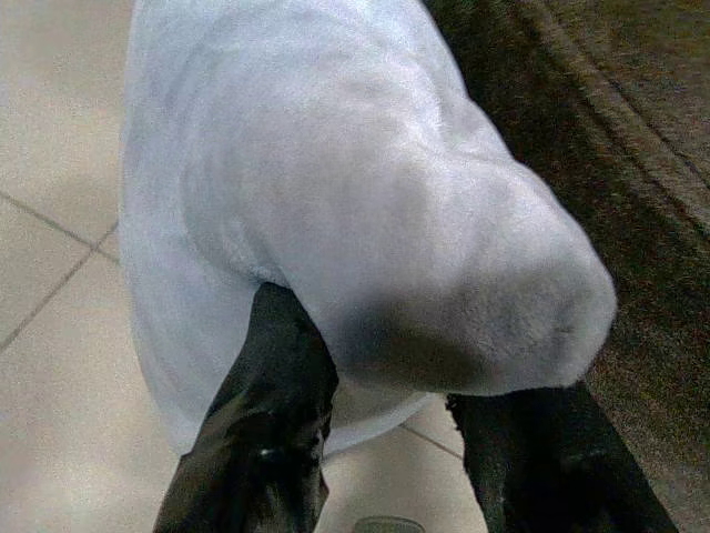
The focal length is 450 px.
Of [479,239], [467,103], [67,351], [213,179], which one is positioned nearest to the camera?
[479,239]

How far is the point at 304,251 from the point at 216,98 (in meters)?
0.052

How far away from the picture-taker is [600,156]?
0.448 ft

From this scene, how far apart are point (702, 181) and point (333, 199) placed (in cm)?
11.0

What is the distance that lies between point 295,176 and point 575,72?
0.115m

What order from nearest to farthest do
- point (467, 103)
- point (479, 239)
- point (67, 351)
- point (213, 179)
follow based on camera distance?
point (479, 239) → point (213, 179) → point (467, 103) → point (67, 351)

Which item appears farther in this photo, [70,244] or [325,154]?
[70,244]

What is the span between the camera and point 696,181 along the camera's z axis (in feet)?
0.392

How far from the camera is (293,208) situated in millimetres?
68

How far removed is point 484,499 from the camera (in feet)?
0.221

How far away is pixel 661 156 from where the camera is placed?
125 mm

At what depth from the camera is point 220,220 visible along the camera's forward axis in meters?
0.089

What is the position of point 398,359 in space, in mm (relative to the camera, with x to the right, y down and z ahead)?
(6, 14, 63)

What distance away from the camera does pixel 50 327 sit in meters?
0.475

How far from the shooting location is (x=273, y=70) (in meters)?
0.088

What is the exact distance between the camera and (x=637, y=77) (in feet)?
0.429

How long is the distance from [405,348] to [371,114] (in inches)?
1.41

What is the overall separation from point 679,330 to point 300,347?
0.129m

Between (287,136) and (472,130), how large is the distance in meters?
0.045

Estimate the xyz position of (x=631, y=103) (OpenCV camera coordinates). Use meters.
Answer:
(0.082, -0.046, 0.131)

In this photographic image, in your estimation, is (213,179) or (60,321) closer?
(213,179)

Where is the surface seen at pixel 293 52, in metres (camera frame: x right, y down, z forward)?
(-0.012, -0.042, 0.091)

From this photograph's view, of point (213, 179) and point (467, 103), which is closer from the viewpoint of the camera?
point (213, 179)
